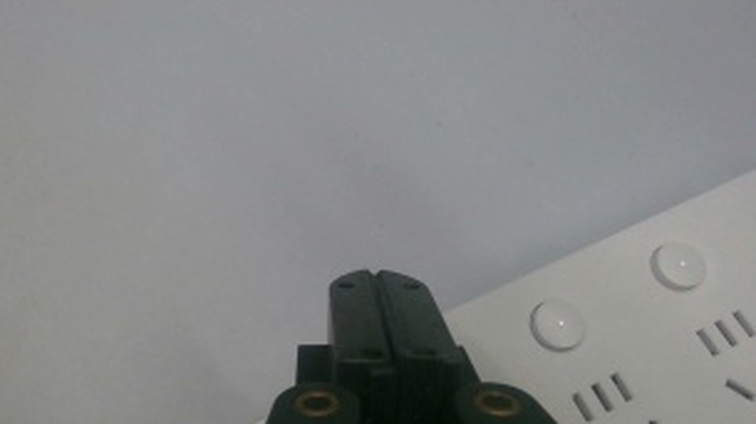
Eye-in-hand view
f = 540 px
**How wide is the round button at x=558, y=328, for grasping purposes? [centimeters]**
1.4 cm.

